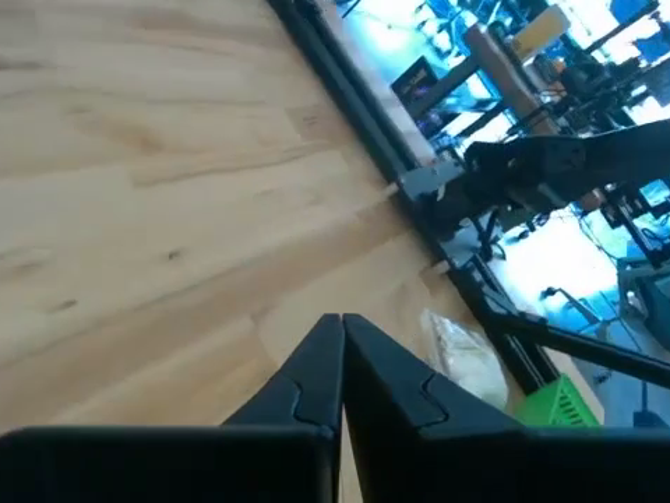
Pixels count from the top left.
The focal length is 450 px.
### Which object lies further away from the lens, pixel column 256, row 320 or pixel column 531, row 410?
Pixel column 531, row 410.

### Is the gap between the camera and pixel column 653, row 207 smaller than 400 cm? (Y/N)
Y.

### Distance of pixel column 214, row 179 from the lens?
35.3 cm.

